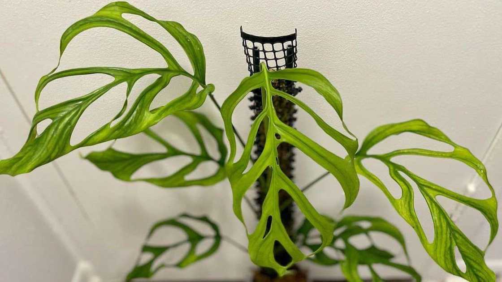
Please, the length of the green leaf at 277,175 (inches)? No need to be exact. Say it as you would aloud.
eight inches
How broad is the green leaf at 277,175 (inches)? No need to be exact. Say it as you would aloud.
five inches
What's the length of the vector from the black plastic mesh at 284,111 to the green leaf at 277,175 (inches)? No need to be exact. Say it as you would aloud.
six inches
